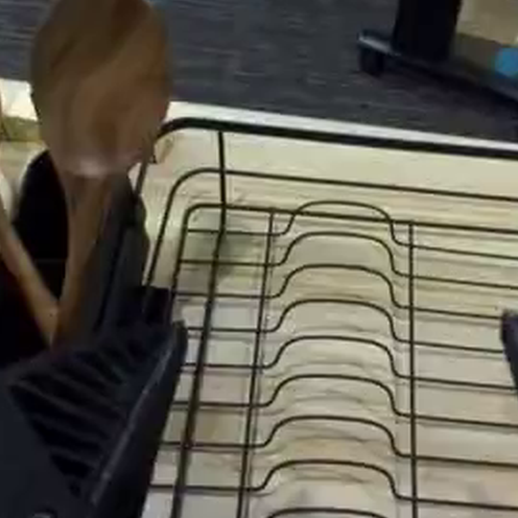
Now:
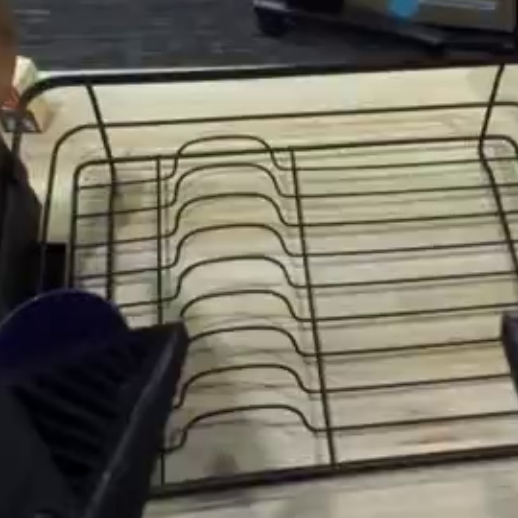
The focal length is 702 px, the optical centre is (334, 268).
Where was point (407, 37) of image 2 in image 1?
[509, 97]
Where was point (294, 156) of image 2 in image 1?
[413, 232]
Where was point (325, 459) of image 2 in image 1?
out of view
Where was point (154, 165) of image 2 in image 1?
[267, 218]
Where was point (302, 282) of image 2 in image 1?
[405, 372]
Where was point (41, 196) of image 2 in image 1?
[152, 237]
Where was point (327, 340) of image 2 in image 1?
[424, 442]
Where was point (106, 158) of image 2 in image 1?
[219, 202]
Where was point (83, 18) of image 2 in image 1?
[190, 30]
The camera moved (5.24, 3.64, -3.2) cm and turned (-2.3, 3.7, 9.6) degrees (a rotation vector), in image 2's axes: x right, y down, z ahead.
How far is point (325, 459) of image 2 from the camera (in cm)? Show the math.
In image 1: out of view, so can't triangulate
Depth by eye ≈ 47.7 cm
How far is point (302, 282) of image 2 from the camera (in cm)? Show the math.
In image 1: (405, 372)
Lens distortion: small
Corrected for the turn = (405, 372) rotated by (2.3, -3.7, -9.6) degrees = (373, 334)
Disparity in x = 373 - 302 = 71 px
Pixels from centre = 373 - 334 = 39 px
Depth = (focal length * move right - pixels from centre * move ahead) / disparity = (702 * 5.24 - 39 * (-3.2)) / 71 = (3678.48 - (-124.8)) / 71 = 3803.28 / 71 = 53.6 cm
